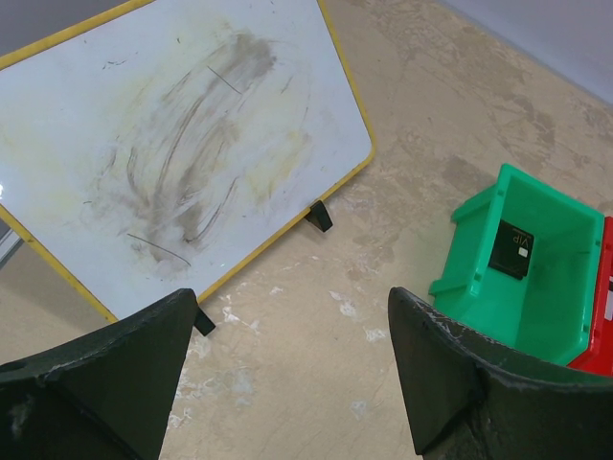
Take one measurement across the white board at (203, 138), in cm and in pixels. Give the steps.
Physical size ~ 29.4 cm
Edge pixels: (10, 224), (346, 75)
Size in pixels = sqrt((346 - 10)**2 + (224 - 75)**2) = 368 px
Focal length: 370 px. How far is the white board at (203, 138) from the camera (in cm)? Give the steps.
Depth = focal length * physical size / size in pixels = 370 * 29.4 / 368 = 29.6 cm
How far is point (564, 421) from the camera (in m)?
0.05
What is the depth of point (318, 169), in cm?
36.1
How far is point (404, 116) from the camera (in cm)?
45.1
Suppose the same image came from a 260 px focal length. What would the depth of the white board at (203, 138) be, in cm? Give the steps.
Depth = focal length * physical size / size in pixels = 260 * 29.4 / 368 = 20.8 cm
